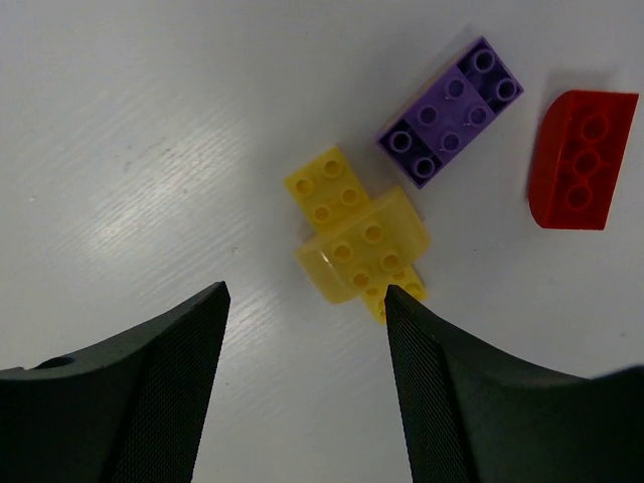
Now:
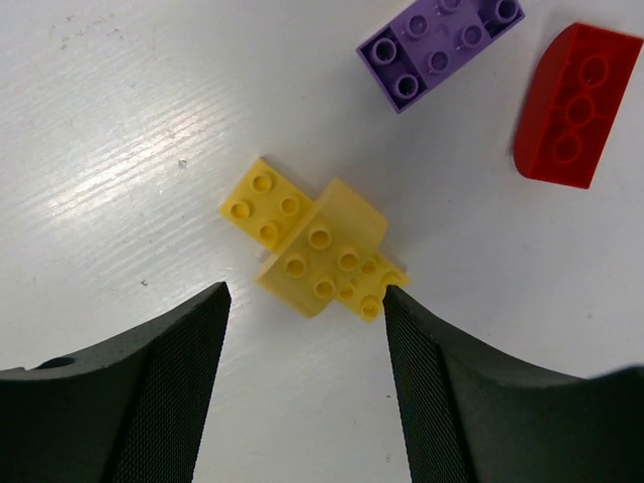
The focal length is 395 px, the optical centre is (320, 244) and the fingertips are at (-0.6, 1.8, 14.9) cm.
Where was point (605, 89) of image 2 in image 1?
[607, 140]
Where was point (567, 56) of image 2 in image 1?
[567, 120]
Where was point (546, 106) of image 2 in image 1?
[554, 162]
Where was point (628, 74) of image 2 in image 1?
[628, 126]
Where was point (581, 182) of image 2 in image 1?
[595, 225]
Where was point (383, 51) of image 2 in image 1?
[400, 141]
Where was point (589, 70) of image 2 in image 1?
[589, 128]
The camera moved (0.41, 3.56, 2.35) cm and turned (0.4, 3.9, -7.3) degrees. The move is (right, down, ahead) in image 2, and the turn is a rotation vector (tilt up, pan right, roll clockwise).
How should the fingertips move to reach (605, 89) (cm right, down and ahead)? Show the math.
In image 1: (607, 140)
Lens distortion: small
Corrected for the turn = (607, 140) rotated by (-0.4, -3.9, 7.3) degrees = (577, 181)
Disparity in y = 181 - 89 = 92 px
Pixels from centre = 181 - 244 = -63 px
Depth = (focal length · move down - pixels from centre · move ahead) / disparity = (395 · 3.56 - (-63) · 2.35) / 92 = (1406.2 - (-148.05)) / 92 = 1554.25 / 92 = 16.9 cm
Right of the camera ≈ 12.3 cm
Down from the camera ≈ -6.8 cm
Offset = (right, down, depth) - fingertips = (12.3, -6.8, 16.9) - (-0.6, 1.8, 14.9) = (12.9, -8.6, 2.0) cm
Between the fingers? no
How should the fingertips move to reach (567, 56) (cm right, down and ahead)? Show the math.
In image 1: (567, 120)
Lens distortion: small
Corrected for the turn = (567, 120) rotated by (-0.4, -3.9, 7.3) degrees = (543, 157)
Disparity in y = 157 - 56 = 101 px
Pixels from centre = 157 - 244 = -87 px
Depth = (focal length · move down - pixels from centre · move ahead) / disparity = (395 · 3.56 - (-87) · 2.35) / 101 = (1406.2 - (-204.45)) / 101 = 1610.65 / 101 = 15.9 cm
Right of the camera ≈ 10.1 cm
Down from the camera ≈ -7.6 cm
Offset = (right, down, depth) - fingertips = (10.1, -7.6, 15.9) - (-0.6, 1.8, 14.9) = (10.7, -9.4, 1.0) cm
Between the fingers? no
